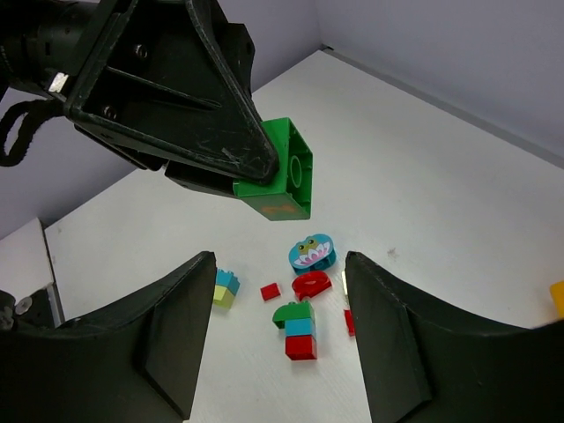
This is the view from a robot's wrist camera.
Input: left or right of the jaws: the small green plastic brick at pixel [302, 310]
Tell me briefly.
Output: From what I can see, right.
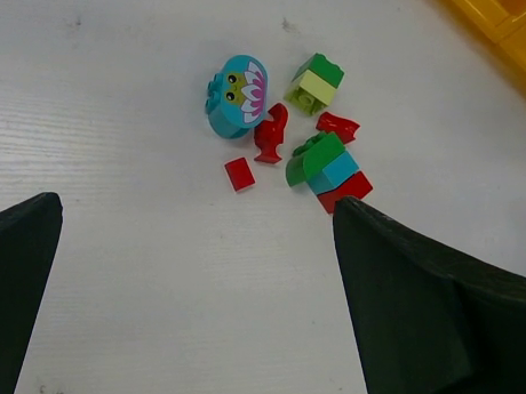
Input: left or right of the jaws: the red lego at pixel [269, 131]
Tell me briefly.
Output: From what I can see, right.
